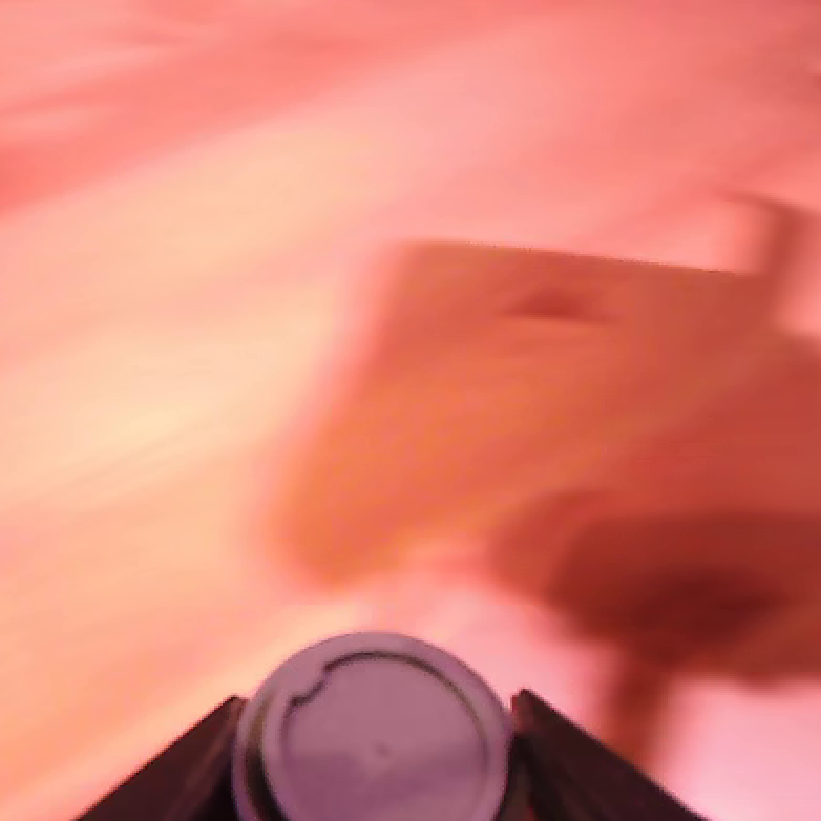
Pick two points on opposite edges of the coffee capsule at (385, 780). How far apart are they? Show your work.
True size ≈ 3.2 cm
Edges: (238, 812), (511, 753)
Size in the image = √((511 - 238)² + (812 - 753)²) = 279 px
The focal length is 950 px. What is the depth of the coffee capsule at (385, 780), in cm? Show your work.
Distance from the camera = focal length · true size / size in the image = 950 · 3.2 / 279 = 10.9 cm
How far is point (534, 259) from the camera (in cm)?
25.3
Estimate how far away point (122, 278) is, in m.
0.239
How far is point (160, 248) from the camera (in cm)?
24.5
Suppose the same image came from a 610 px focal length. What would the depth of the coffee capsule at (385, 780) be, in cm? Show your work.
Distance from the camera = focal length · true size / size in the image = 610 · 3.2 / 279 = 7.0 cm
